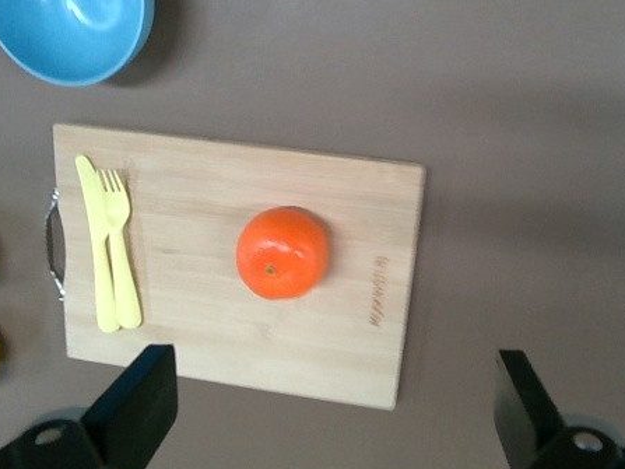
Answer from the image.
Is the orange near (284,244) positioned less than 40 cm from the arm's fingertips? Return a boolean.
true
